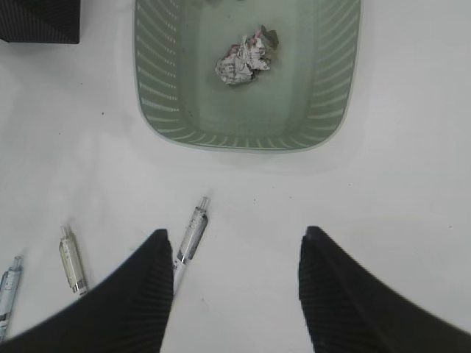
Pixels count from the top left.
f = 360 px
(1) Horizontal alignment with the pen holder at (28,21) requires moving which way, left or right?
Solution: left
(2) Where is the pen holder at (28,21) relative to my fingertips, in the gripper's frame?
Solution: left by 15.7 cm, up by 5.6 cm, forward by 21.0 cm
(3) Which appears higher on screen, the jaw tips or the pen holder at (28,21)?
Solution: the pen holder at (28,21)
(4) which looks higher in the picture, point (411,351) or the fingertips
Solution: the fingertips
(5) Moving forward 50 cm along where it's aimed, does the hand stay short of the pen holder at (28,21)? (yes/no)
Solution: no
